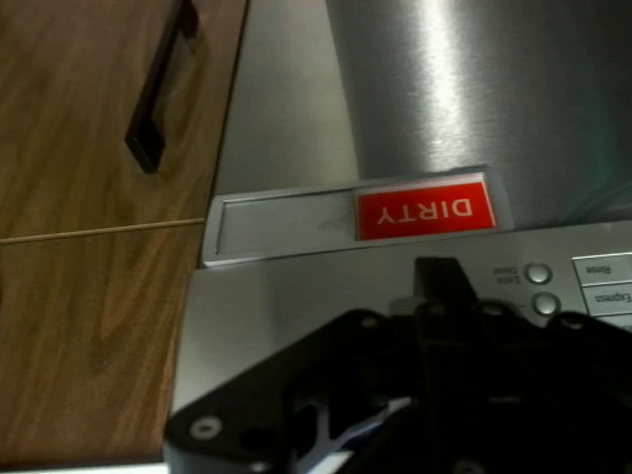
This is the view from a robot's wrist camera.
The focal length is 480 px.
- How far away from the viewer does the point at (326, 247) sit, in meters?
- It's about 0.266 m away.
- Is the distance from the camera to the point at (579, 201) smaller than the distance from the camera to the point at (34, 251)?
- Yes.
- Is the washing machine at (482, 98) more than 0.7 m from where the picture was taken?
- No.
